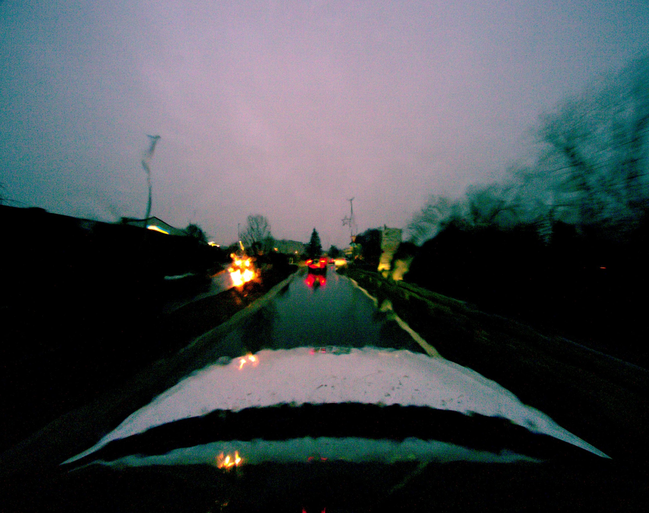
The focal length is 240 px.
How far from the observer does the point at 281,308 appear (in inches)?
278

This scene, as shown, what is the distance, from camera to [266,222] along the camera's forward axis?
39.1ft

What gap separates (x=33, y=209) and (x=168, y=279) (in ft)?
35.6

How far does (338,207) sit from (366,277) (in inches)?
520

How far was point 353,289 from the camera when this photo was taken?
27.9 m

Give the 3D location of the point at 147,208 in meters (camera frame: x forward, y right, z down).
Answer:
(13.27, -9.94, -2.50)

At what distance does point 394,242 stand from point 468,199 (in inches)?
201

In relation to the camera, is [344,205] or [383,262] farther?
[344,205]

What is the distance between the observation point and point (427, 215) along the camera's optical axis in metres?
14.5

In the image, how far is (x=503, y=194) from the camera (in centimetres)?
801

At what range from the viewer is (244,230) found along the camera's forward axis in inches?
461

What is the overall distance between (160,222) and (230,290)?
144ft

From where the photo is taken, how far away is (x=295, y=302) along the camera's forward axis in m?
8.03

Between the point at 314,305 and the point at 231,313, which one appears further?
the point at 314,305

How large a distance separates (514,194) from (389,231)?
5.87 metres

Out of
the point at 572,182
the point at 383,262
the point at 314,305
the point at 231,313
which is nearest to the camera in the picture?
the point at 231,313

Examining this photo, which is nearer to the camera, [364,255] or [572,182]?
[572,182]

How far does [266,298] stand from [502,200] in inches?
393

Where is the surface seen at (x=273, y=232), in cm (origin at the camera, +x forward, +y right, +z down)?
(1187, -272, -110)

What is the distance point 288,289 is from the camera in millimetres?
19712

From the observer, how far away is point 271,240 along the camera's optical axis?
1183 cm

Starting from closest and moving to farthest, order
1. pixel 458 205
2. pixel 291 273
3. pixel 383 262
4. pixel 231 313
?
1. pixel 231 313
2. pixel 383 262
3. pixel 458 205
4. pixel 291 273

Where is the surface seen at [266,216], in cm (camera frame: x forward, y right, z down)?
(1200, -312, -190)
